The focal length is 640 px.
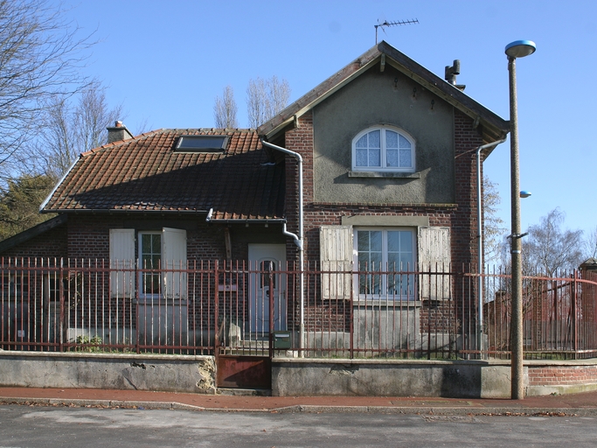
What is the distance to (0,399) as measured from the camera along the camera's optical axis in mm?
10537

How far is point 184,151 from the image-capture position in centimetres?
1770

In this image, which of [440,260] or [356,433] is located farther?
[440,260]

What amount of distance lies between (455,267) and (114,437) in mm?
8080

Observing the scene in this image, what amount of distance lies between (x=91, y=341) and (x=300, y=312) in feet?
15.2

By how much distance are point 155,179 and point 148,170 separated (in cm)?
62

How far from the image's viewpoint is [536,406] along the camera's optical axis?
1075cm

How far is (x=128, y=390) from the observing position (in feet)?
37.2

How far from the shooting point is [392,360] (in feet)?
36.9

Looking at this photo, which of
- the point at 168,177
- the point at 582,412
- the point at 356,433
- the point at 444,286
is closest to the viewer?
the point at 356,433

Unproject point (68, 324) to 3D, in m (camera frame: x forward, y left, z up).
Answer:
(12.88, 4.63, -2.01)

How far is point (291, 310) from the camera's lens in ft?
45.1

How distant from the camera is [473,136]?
14.1m

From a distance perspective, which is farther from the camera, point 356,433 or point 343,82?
point 343,82

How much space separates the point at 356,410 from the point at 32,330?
822 centimetres

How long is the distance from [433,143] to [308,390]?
627cm

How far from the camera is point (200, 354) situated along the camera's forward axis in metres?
11.8

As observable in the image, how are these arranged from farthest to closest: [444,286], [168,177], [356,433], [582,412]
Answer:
[168,177] > [444,286] > [582,412] > [356,433]

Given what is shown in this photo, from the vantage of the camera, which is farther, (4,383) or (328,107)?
(328,107)

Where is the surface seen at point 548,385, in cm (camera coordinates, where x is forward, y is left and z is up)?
(1179, -464, -299)

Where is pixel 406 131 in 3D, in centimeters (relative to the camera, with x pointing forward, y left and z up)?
(1423, -240, 206)

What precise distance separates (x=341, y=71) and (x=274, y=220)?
11.8 ft

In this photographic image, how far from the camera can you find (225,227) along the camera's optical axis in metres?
14.9
